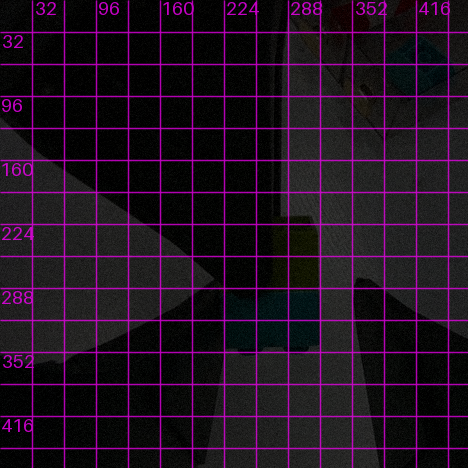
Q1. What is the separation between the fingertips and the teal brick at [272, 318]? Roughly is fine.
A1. Approx. 3 cm

